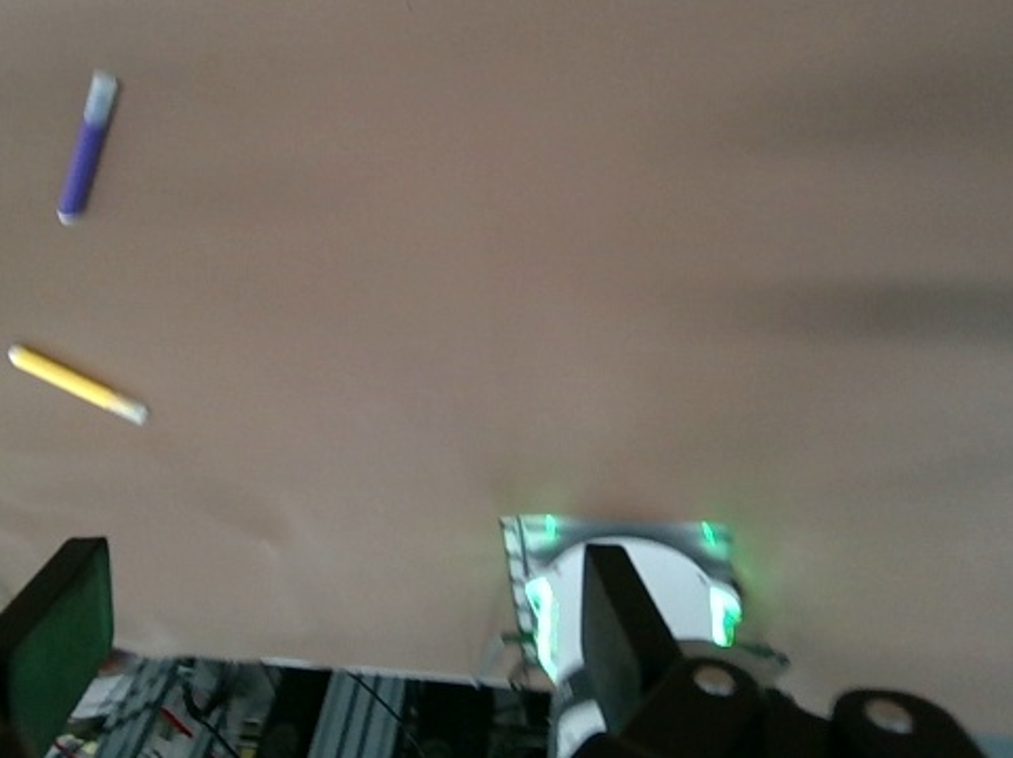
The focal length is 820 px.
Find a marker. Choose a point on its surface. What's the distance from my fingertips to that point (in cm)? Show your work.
Where the fingertips would meet: pixel (355, 561), depth ≈ 16.4 cm
Marker: pixel (36, 366), depth ≈ 74.3 cm
Forward = object depth − fingertip depth = 74.3 − 16.4 = 57.9 cm
Right of the fingertips ≈ -33.0 cm
Down from the fingertips ≈ 3.3 cm
Total distance = √(forward² + right² + down²) = √(57.9² + (-33.0)² + 3.3²) = 66.7 cm
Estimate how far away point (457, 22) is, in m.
0.499
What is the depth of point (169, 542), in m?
0.862
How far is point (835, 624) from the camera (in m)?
0.720
